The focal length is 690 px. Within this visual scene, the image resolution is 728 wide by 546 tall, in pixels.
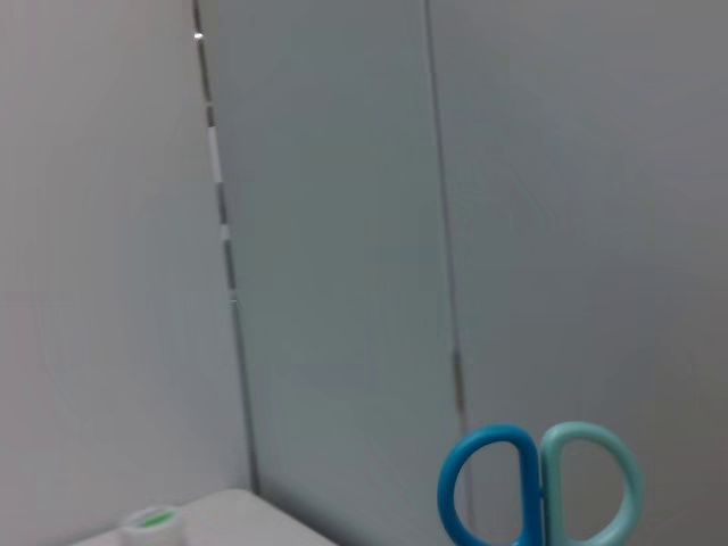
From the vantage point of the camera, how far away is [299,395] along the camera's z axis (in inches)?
29.87

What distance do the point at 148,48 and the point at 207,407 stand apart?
426 mm

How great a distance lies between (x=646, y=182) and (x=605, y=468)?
0.18 meters

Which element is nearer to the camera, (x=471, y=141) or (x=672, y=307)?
(x=672, y=307)

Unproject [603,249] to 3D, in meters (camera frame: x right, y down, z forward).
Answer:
(0.140, -0.015, 0.417)

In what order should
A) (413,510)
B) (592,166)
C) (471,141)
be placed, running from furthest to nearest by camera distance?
1. (413,510)
2. (471,141)
3. (592,166)

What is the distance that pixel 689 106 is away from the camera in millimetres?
362

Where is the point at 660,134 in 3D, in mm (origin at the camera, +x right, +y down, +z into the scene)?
(157, -76, 378)

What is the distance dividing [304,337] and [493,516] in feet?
0.92

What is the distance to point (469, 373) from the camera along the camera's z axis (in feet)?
1.74

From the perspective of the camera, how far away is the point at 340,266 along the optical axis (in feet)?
2.14

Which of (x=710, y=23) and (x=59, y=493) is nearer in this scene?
(x=710, y=23)

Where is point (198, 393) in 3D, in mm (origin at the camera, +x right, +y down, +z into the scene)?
(-210, 144, 839)

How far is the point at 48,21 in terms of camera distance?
721mm

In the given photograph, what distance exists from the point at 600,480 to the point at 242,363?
51.7 centimetres

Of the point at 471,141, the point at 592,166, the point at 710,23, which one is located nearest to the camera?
the point at 710,23

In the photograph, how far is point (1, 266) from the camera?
710 mm

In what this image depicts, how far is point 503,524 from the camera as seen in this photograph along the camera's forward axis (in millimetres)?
528

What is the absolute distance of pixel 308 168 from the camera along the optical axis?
67.2 cm

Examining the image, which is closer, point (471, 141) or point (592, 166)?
point (592, 166)

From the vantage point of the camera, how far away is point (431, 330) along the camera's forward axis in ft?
1.83

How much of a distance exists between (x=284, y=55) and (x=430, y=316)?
0.30 meters

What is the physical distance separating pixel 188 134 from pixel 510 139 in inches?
18.59
